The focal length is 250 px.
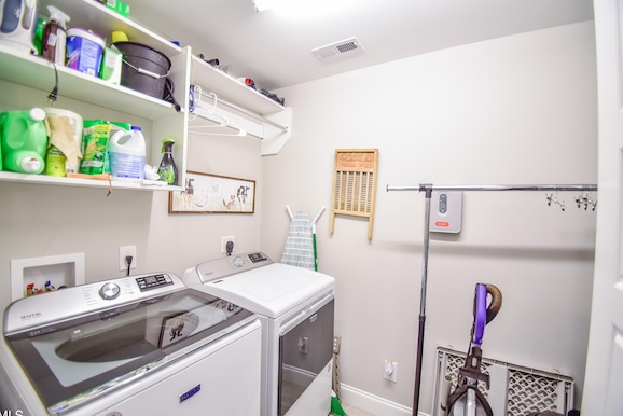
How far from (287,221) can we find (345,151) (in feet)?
2.62

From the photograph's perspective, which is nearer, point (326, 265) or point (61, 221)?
point (61, 221)

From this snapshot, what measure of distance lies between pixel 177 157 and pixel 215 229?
2.41 ft

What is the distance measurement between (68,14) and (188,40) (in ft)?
2.26

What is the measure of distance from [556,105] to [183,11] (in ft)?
7.04

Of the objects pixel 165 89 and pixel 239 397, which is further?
pixel 165 89

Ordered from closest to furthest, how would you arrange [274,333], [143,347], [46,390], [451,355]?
[46,390]
[143,347]
[274,333]
[451,355]

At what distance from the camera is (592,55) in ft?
4.42

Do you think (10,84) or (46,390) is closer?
(46,390)

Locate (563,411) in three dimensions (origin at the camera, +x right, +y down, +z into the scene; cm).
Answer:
(133, 107, 135)

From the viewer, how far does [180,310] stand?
1.23 metres

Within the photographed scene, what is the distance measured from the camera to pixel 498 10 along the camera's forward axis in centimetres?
131

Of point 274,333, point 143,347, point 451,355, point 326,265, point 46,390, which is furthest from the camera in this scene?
point 326,265

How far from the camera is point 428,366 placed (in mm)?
1709

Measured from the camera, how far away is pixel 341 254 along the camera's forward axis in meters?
2.04

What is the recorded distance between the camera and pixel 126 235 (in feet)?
4.75

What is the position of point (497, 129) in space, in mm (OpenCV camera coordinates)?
(1142, -481, 1559)

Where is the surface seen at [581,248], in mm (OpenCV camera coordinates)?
(1461, 219, 1377)

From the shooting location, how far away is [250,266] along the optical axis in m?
1.79

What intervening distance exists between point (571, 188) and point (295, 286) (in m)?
1.44

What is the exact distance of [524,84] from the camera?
149 centimetres

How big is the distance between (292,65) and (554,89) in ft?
5.42

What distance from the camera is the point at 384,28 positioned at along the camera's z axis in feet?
4.88
